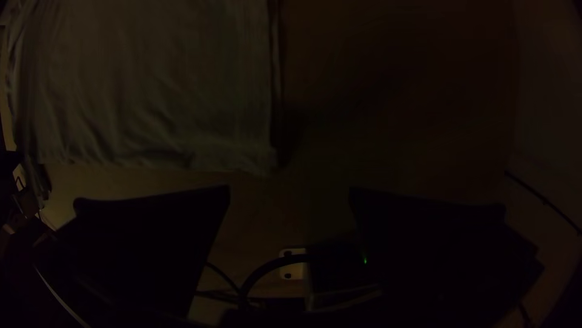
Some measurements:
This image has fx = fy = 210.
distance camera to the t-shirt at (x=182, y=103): 5.3 inches
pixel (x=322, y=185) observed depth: 6.3 inches
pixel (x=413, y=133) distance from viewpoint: 5.8 inches
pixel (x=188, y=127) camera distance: 5.5 inches
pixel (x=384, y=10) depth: 4.7 inches
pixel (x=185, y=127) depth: 5.5 inches
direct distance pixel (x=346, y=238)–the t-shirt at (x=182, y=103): 7.2 inches
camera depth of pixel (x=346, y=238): 7.1 inches
